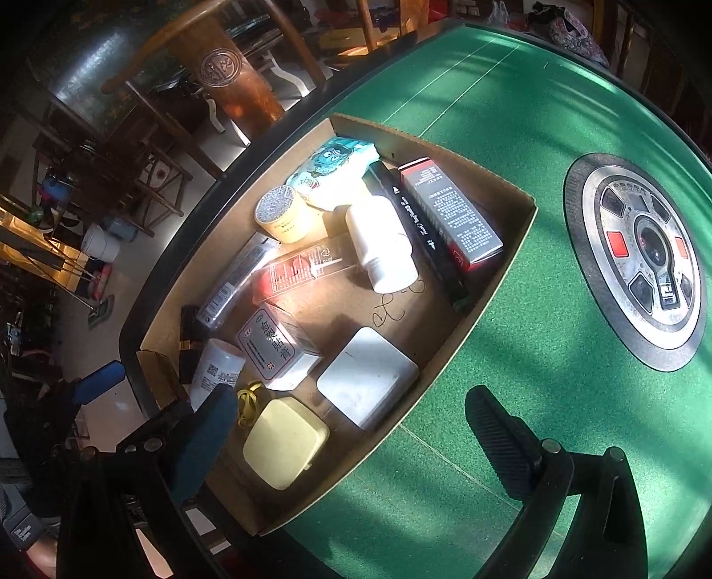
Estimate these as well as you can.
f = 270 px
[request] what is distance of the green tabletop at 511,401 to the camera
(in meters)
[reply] 0.150 m
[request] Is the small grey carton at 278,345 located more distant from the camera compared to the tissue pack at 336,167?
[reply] No
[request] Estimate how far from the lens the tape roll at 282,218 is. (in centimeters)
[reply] 19.4 cm
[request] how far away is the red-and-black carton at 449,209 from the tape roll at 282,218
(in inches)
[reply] 4.7 in
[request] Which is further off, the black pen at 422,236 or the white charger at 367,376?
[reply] The black pen
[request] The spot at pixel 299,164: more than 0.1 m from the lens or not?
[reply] Yes
